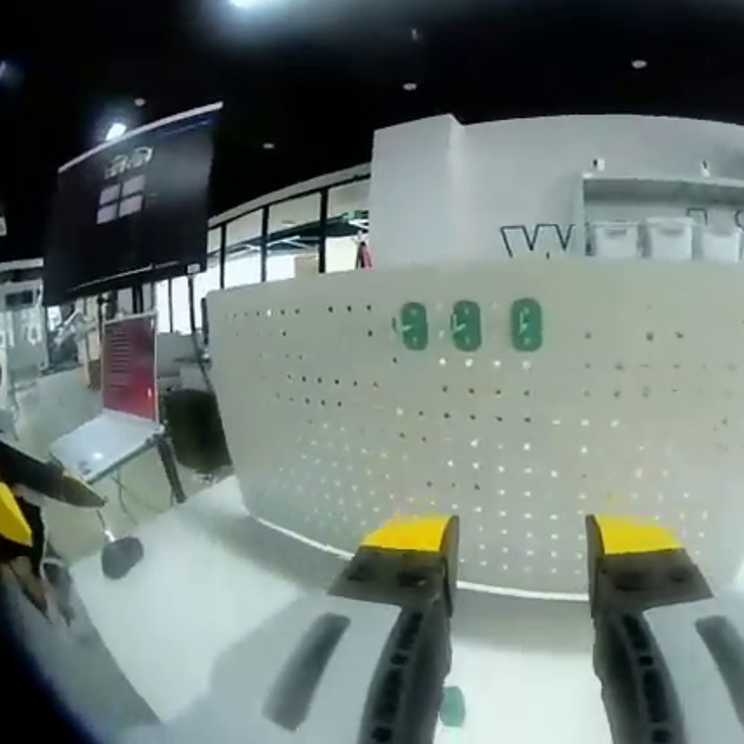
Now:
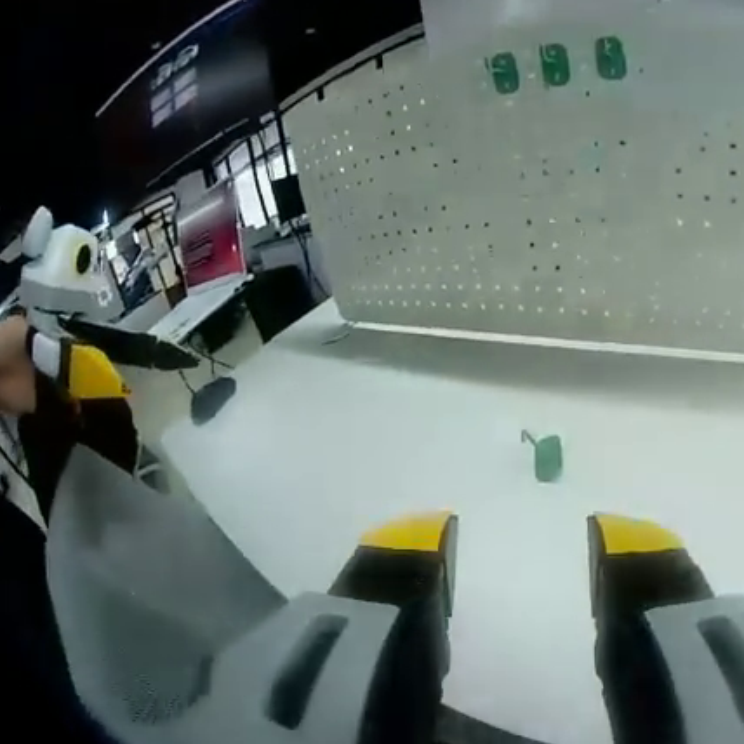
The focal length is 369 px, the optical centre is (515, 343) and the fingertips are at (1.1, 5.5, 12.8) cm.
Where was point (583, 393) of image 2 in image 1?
[489, 639]
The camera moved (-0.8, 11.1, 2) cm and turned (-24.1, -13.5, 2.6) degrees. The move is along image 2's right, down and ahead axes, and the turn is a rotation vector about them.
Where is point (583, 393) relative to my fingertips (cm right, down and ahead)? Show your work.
Match in image 1: (489, 639)
Lens distortion: too large to triangulate
Depth: about 36.5 cm
Right of the camera: about 6.8 cm
Down from the camera: about 5.1 cm
From the fingertips = (right, down, depth) - fingertips = (6.8, 5.1, 36.5) - (1.1, 5.5, 12.8) = (5.7, -0.4, 23.7) cm
Between the fingers? no
